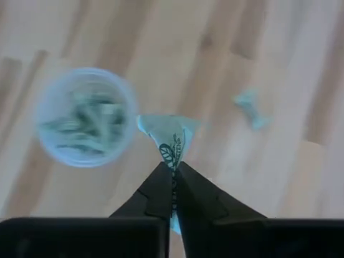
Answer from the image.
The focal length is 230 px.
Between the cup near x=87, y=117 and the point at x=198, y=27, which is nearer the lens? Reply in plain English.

Of the point at x=198, y=27 and the cup near x=87, y=117, the shallower in depth is the cup near x=87, y=117.

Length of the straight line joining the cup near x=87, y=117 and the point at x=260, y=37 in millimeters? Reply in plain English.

As the crow flies, the cup near x=87, y=117 to the point at x=260, y=37 is 273 millimeters.

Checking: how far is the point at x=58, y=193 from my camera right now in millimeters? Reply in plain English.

Measured from the camera, the point at x=58, y=193 is 306 millimeters away.

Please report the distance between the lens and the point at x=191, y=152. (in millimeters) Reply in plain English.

The range from the camera to the point at x=191, y=152 is 327 millimeters.

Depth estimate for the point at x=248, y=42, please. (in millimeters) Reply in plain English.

The depth of the point at x=248, y=42 is 352 millimeters.

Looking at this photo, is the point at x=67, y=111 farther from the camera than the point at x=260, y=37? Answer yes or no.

no

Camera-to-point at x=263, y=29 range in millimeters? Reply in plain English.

The camera depth at the point at x=263, y=29 is 356 millimeters.

